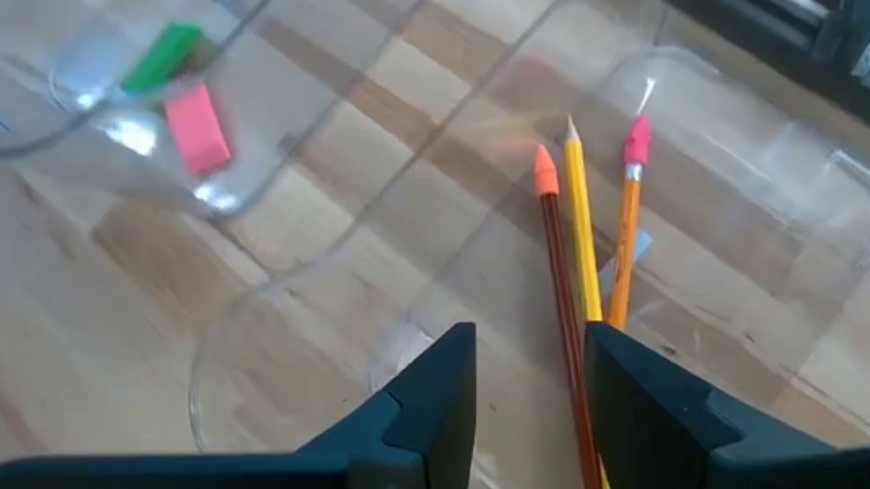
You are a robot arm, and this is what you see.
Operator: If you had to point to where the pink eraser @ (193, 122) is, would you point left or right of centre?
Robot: left
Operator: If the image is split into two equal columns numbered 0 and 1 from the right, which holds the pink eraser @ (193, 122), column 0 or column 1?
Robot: column 1
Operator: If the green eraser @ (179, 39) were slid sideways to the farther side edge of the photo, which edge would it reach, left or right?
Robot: right
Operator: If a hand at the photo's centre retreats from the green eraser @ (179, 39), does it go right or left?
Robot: right
